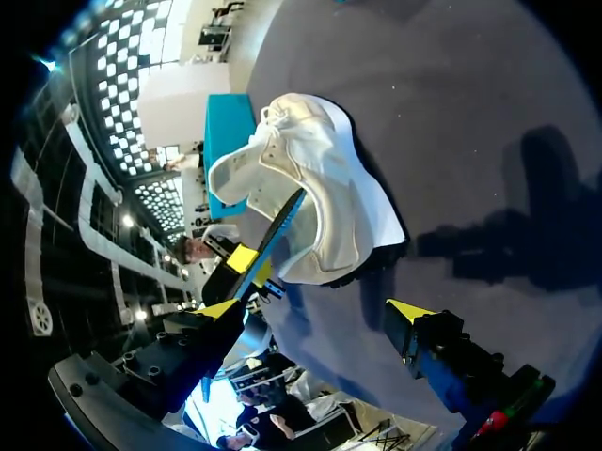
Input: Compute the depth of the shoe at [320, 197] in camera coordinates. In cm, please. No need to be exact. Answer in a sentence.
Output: In this image, the depth of the shoe at [320, 197] is roughly 16 cm.
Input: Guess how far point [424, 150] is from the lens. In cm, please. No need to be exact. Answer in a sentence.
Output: The depth of point [424, 150] is 15 cm.
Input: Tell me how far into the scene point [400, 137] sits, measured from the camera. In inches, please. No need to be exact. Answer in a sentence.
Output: From where the picture was taken, point [400, 137] is about 7 in away.
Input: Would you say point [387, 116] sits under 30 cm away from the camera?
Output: Yes.
